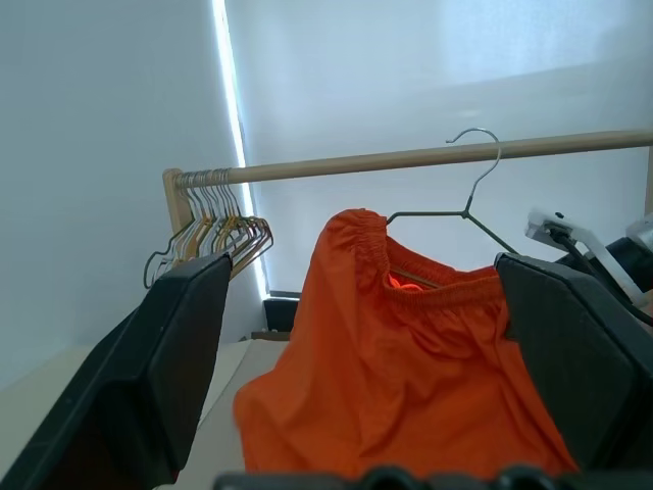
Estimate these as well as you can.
Could you work out the distance between the surface at (344,288) and the wooden rail near (408,159)? Answer in a sentence.
=> The Euclidean distance from the surface at (344,288) to the wooden rail near (408,159) measures 0.418 m.
Of the surface at (108,410) and the wooden rail near (408,159), is the latter farther from the camera? True or false?
=> True
Check whether the distance from the camera to the surface at (599,61) is below 2 m. True or false?
=> True
Distance of the surface at (538,288) from the lens? Answer in a sentence.
=> The range from the camera to the surface at (538,288) is 0.088 m.
Quick one: depth of the surface at (572,451)? Answer in a sentence.
=> The picture puts the surface at (572,451) at a depth of 0.078 m.
what depth is the surface at (362,293) at
Answer in a sentence.
=> Looking through the camera, the surface at (362,293) is about 0.368 m away.
In this picture, how far from the camera is the surface at (344,288)? Answer in a sentence.
=> The z-distance from the camera to the surface at (344,288) is 0.357 m.
Measure the straight-line distance from the surface at (158,459) to the surface at (599,61). Answer in a sentence.
=> The surface at (158,459) and the surface at (599,61) are 1.287 m apart.
